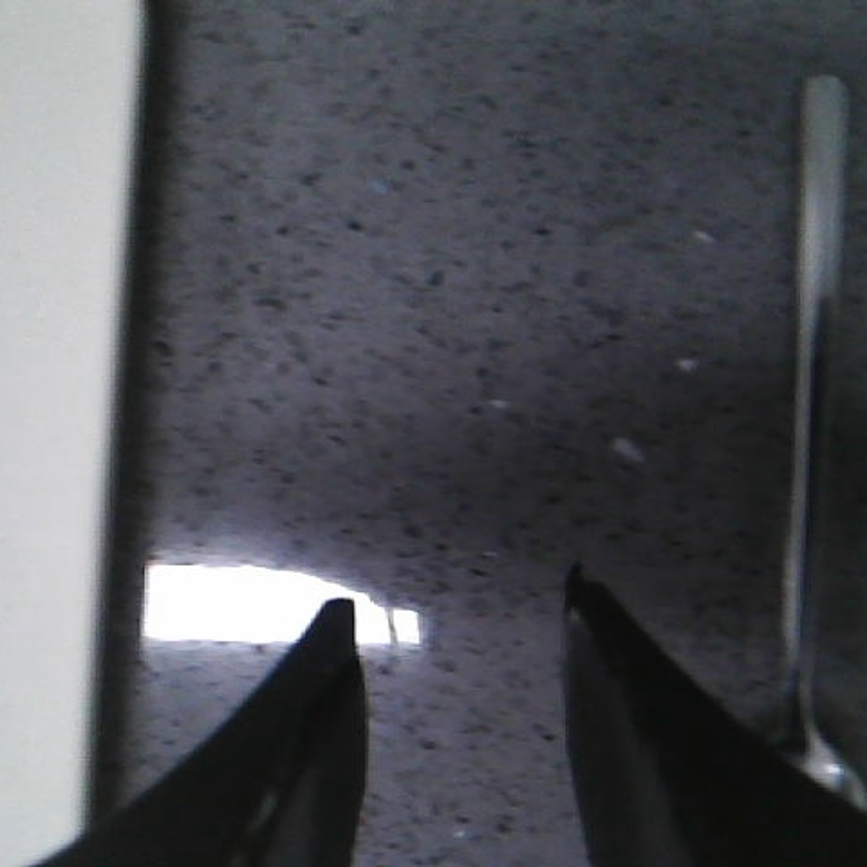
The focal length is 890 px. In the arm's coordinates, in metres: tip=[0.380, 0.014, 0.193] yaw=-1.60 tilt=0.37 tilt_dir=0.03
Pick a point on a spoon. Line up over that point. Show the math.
Spoon: pixel (801, 741)
Spot straight below the gripper: (475, 560)
Error right in the image ≈ 0.070 m
Error up in the image ≈ -0.041 m
Image right, in the arm's axes = (cos(yaw), sin(yaw)) = (cos(-1.60), sin(-1.60)) = (-0.029, -1.000)
Image up, in the arm's axes = (-sin(yaw), cos(yaw)) = (1.000, -0.029)
Move = error right × image right + error up × image up = 0.070 × (-0.029, -1.000) + (-0.041) × (1.000, -0.029) = (-0.043, -0.069) m
New position = tip + move = (0.380, 0.014) + (-0.043, -0.069) = (0.337, -0.055) m
Distance to move = √((-0.043)² + (-0.069)²) = 0.081 m
Lined up to begin with (within 0.02 m)? 0.081 ≥ 0.02, so no
